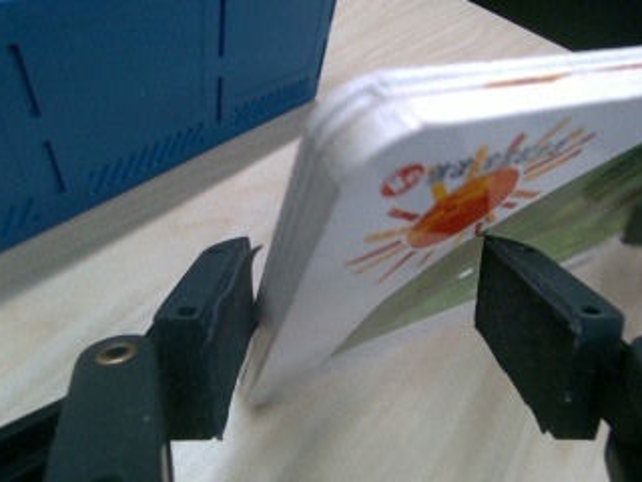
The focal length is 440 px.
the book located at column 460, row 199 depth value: 9.4 centimetres
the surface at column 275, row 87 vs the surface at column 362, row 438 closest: the surface at column 362, row 438
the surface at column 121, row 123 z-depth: 17.7 centimetres
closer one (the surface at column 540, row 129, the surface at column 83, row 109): the surface at column 540, row 129
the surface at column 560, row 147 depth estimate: 9.4 centimetres
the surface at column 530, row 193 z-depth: 10.6 centimetres
